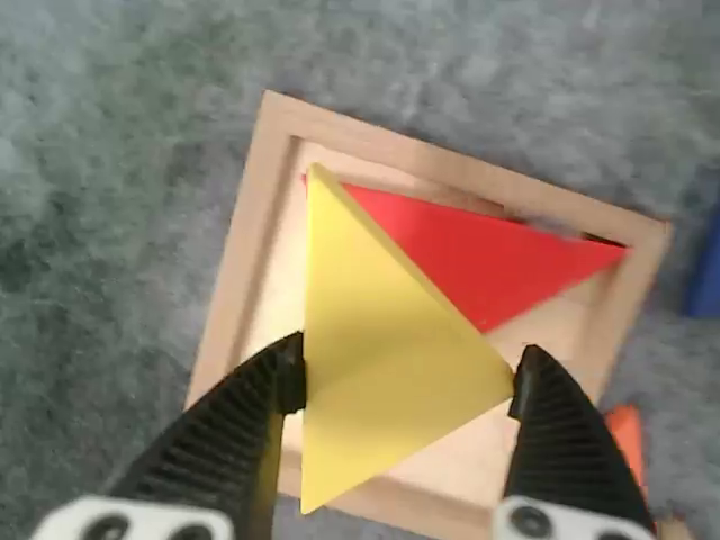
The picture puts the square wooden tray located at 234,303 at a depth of 16 cm.
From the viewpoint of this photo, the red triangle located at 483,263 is 16 cm away.
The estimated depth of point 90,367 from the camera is 18 cm.
